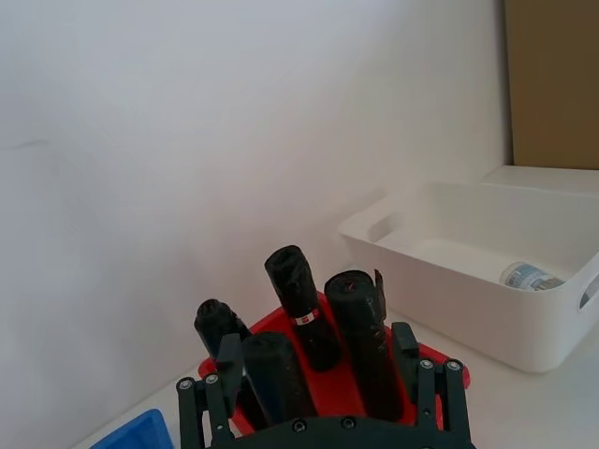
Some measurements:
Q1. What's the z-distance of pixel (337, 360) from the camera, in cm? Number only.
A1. 44.6

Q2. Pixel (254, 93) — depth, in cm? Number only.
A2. 51.3

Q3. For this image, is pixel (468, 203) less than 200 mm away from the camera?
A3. Nope

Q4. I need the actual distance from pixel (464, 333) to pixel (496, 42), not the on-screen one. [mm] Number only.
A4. 687

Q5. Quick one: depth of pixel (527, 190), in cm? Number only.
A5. 47.4

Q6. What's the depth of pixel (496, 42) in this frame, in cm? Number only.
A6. 79.6

